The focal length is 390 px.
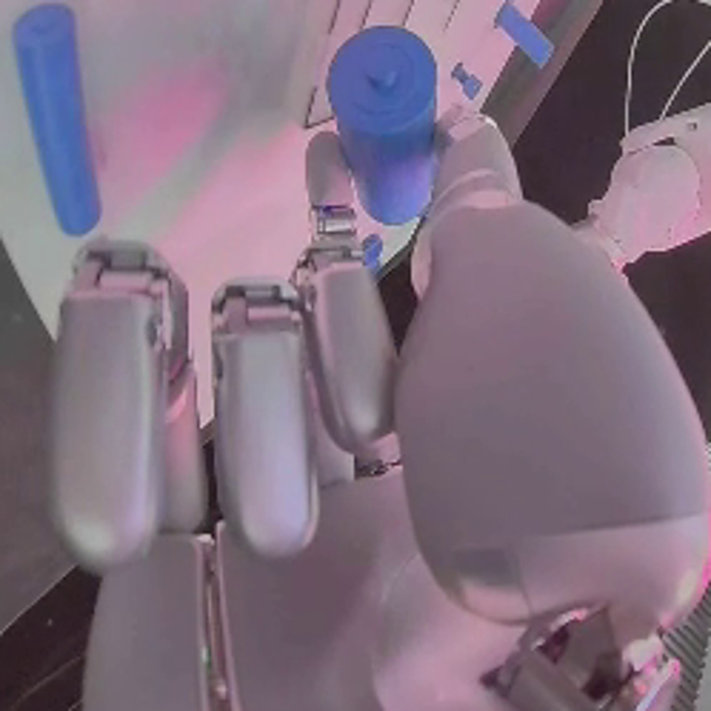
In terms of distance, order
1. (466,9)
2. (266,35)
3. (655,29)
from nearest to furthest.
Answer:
(266,35) → (466,9) → (655,29)

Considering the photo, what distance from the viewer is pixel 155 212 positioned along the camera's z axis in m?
0.133

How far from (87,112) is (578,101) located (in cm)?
79.3

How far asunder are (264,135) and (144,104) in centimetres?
6.1

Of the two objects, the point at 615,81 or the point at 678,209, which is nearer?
the point at 678,209

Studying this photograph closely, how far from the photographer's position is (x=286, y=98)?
0.141m

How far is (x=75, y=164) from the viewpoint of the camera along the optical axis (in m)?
0.077

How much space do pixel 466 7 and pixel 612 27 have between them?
0.582 metres

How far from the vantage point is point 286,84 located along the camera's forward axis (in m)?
0.135

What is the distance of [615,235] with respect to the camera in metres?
0.316

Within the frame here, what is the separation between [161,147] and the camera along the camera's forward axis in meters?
0.113

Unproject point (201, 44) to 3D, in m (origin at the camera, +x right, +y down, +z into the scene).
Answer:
(-0.049, -0.071, 0.096)

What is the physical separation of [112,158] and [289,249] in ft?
0.489

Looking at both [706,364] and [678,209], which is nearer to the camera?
[678,209]

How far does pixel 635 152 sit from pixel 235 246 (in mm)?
375

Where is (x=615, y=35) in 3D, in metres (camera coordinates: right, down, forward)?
(0.467, -0.447, 0.485)

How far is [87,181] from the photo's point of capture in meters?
0.084

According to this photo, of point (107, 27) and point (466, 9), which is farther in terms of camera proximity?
point (466, 9)

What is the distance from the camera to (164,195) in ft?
0.429

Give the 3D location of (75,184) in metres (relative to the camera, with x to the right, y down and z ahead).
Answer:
(-0.072, -0.030, 0.081)

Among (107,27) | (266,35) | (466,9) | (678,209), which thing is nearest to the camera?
(107,27)

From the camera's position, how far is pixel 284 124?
15.2 centimetres

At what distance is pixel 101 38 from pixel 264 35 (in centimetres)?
5.6
